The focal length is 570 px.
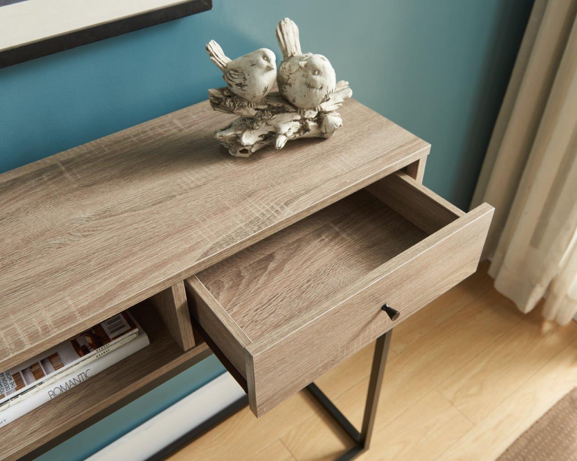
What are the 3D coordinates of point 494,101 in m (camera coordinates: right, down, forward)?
(0.59, -0.37, 1.62)

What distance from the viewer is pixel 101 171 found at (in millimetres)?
884

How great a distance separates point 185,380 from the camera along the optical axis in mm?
1484

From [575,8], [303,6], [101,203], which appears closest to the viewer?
[101,203]

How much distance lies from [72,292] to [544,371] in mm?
1414

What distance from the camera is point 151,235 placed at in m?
0.78

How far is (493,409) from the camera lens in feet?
5.08

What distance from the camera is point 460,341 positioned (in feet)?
5.63

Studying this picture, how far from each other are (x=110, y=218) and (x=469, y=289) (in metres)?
1.38

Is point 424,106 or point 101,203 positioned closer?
point 101,203

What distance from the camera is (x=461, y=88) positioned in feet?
4.89

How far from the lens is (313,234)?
99cm

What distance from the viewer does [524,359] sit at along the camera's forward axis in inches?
65.7

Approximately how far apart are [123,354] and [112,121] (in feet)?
1.32

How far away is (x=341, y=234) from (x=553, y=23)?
79 centimetres

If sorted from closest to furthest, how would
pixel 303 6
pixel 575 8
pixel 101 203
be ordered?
pixel 101 203 < pixel 303 6 < pixel 575 8

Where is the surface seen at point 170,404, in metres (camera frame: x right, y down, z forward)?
(-0.31, 0.46, 1.49)

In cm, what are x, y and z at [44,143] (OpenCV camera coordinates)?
(-40, -14, 93)

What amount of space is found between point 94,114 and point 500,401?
1282mm

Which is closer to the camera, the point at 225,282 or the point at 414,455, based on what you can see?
the point at 225,282

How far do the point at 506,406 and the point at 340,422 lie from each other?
46cm

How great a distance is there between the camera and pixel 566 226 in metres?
1.51

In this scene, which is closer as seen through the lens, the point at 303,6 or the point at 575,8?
the point at 303,6
